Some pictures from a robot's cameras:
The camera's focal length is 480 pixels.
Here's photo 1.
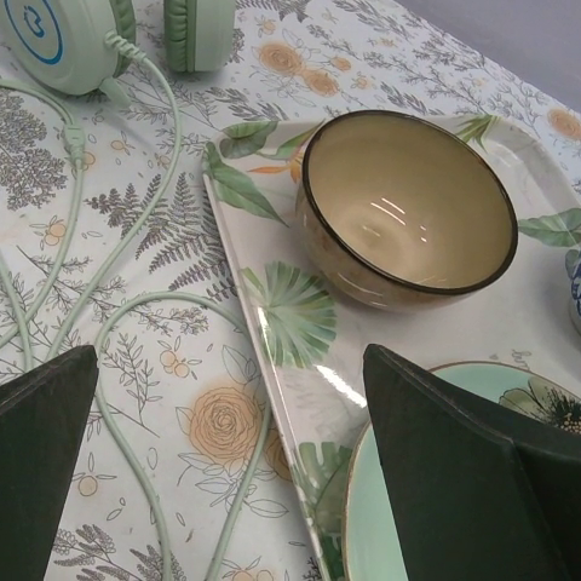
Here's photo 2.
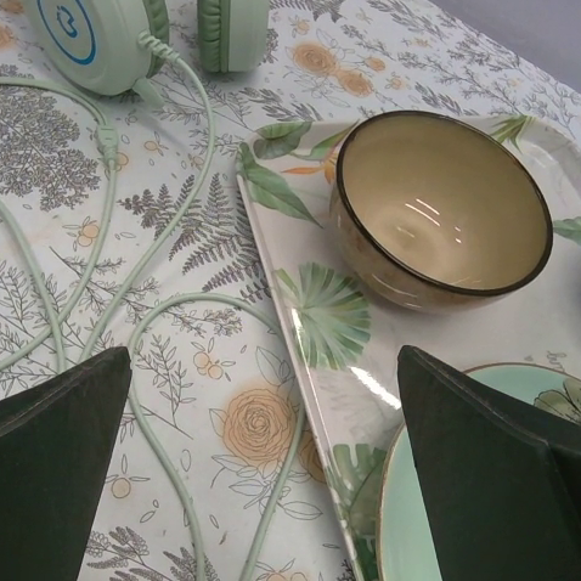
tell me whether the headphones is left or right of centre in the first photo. left
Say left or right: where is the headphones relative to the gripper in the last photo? left
